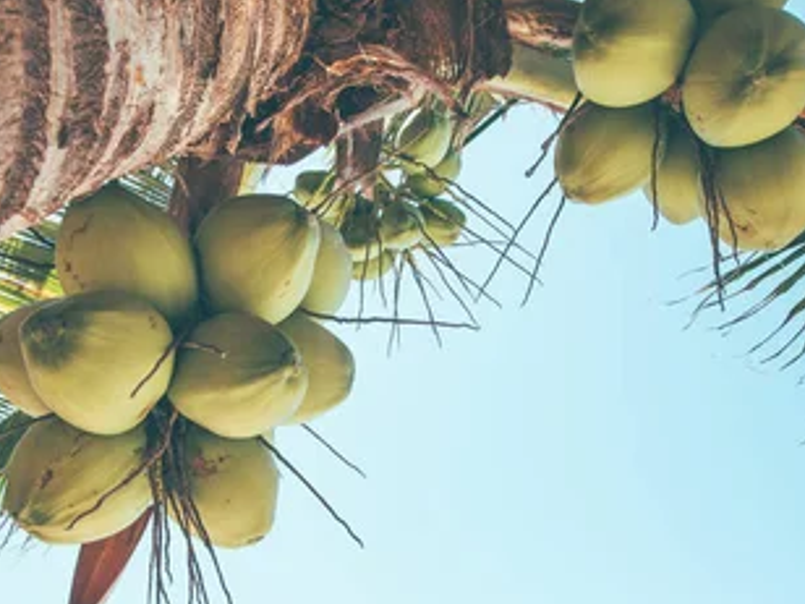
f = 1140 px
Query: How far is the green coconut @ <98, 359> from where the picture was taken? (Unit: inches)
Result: I'd estimate 56.6in.
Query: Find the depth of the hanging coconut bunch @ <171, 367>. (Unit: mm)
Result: It's about 1457mm away.
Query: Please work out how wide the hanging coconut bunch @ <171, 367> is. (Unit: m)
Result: Just about 0.553m.
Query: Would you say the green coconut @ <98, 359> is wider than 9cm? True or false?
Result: True
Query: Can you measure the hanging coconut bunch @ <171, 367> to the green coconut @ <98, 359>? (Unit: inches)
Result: About 3.6in, straight-line.
